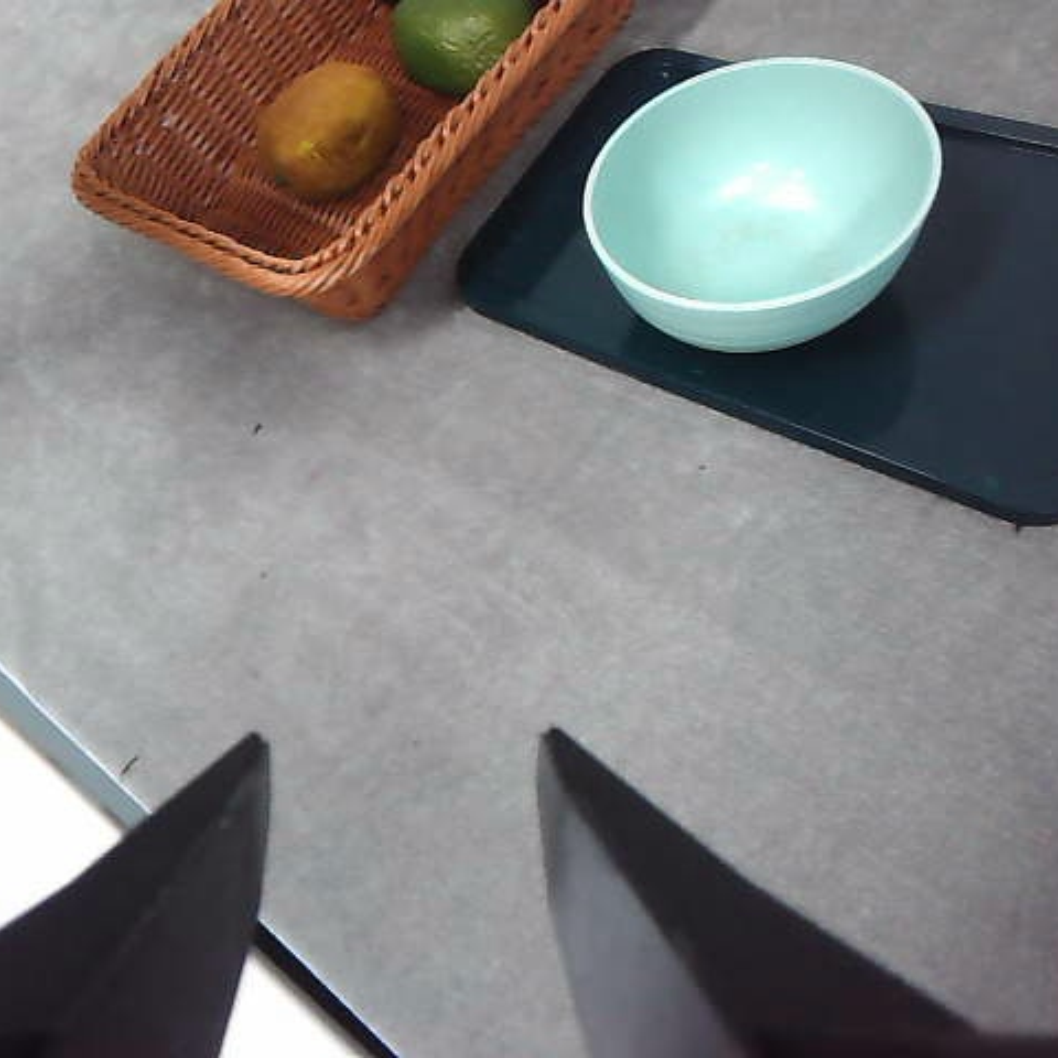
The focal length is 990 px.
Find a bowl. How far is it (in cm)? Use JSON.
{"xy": [761, 199], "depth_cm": 40.7}
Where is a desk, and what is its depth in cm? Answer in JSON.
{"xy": [404, 554], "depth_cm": 39.9}
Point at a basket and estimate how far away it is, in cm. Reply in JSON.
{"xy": [252, 186], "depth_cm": 53.0}
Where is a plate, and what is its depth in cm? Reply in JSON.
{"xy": [977, 331], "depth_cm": 36.1}
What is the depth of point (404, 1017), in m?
0.317
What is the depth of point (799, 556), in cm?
34.7
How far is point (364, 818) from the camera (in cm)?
35.2
